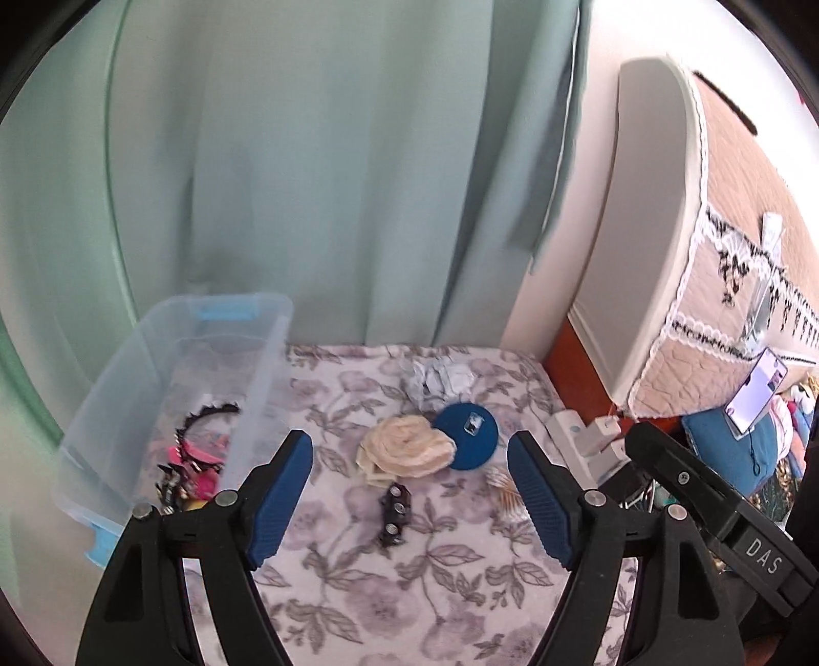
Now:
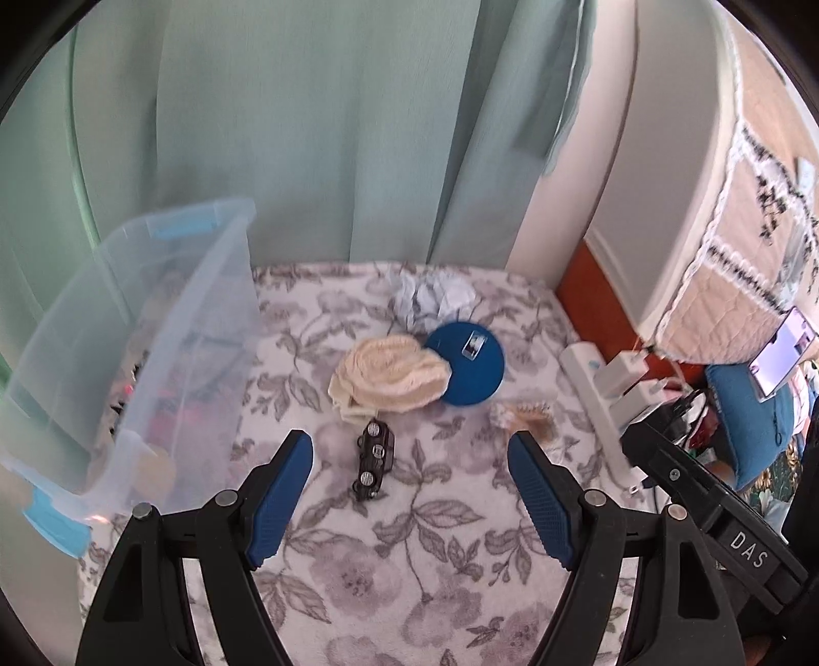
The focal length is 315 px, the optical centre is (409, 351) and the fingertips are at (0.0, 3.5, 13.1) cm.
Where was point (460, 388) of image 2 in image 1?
[463, 458]
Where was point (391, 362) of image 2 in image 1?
[408, 440]
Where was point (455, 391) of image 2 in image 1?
[459, 460]
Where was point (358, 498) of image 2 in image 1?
[383, 544]
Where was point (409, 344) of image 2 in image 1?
[421, 423]
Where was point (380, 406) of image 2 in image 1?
[399, 473]
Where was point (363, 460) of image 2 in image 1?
[387, 515]
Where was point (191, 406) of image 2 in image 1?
[232, 469]
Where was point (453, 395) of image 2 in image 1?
[457, 463]
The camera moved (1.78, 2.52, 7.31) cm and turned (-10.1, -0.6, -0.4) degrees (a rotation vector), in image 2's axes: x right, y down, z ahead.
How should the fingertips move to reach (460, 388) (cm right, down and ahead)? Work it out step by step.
Same point in image 1: (463, 458)
Lens distortion: too large to triangulate
Depth ≈ 26.9 cm
Right of the camera = (x - centre x) × depth / focal length = (460 - 409) × 26.9 / 315 = 4.4 cm
Down from the camera = (y - centre y) × depth / focal length = (388 - 351) × 26.9 / 315 = 3.2 cm
Offset = (right, down, depth) - fingertips = (4.4, 3.2, 26.9) - (0.0, 3.5, 13.1) = (4.4, -0.3, 13.8) cm
Between the fingers? no
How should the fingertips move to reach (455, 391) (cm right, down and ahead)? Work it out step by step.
Same point in image 1: (459, 460)
Lens distortion: too large to triangulate
Depth ≈ 27.3 cm
Right of the camera = (x - centre x) × depth / focal length = (455 - 409) × 27.3 / 315 = 4.0 cm
Down from the camera = (y - centre y) × depth / focal length = (391 - 351) × 27.3 / 315 = 3.5 cm
Offset = (right, down, depth) - fingertips = (4.0, 3.5, 27.3) - (0.0, 3.5, 13.1) = (4.0, 0.0, 14.2) cm
Between the fingers? no
